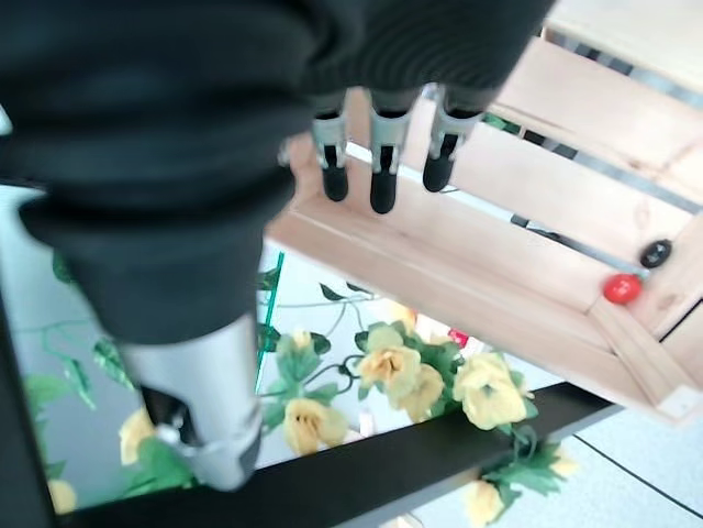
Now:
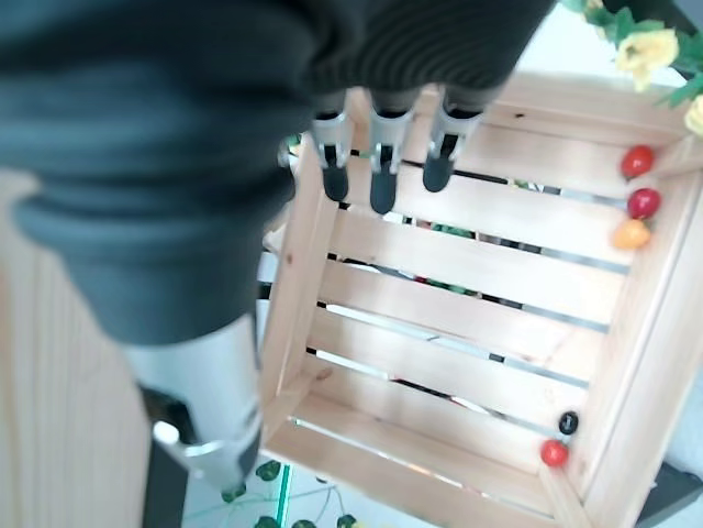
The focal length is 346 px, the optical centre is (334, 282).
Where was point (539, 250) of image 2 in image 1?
out of view
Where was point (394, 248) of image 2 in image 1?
out of view
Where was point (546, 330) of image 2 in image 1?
[676, 124]
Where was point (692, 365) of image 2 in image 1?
out of view
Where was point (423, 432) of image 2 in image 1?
[458, 255]
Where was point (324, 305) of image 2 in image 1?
hidden
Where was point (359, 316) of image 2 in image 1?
hidden
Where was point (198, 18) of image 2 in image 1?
on the gripper
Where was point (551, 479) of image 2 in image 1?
[613, 315]
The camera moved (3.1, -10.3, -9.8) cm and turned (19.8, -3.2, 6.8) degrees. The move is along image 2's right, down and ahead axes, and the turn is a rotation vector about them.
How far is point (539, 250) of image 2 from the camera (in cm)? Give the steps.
Match in image 1: out of view, so can't triangulate
Depth by eye ≈ 35.1 cm
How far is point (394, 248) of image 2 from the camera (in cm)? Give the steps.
Match in image 1: out of view, so can't triangulate
Depth by eye ≈ 39.0 cm
